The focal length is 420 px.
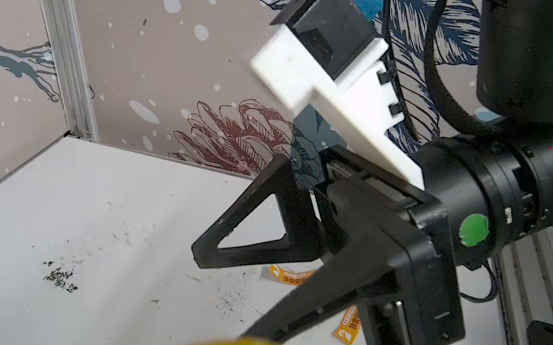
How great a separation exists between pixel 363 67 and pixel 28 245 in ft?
1.687

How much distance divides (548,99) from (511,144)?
0.027 metres

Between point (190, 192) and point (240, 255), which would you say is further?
point (190, 192)

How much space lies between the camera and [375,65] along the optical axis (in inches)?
7.30

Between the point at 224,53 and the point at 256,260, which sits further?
the point at 224,53

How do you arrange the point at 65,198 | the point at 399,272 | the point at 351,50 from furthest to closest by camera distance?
the point at 65,198, the point at 351,50, the point at 399,272

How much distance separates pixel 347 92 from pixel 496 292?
443 millimetres

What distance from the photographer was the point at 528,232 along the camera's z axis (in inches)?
8.58

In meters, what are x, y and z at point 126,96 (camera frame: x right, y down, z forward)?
(-0.281, -0.131, 0.761)

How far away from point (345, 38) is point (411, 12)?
16.70 inches

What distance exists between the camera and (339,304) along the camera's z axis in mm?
152

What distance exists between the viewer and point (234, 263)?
10.18 inches

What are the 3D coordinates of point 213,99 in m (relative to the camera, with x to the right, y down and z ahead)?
(-0.109, -0.112, 0.705)

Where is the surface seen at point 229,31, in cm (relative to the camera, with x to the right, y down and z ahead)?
(-7.5, -19.3, 63.5)

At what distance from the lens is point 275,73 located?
0.173 m

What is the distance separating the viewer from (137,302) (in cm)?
46.6

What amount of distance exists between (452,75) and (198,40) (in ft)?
1.171

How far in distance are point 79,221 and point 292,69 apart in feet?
1.629

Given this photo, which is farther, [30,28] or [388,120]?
[30,28]

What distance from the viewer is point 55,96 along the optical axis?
0.750m

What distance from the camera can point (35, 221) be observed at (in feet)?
1.838

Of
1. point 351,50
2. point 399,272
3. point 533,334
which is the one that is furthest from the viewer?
point 533,334

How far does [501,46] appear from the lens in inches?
7.89
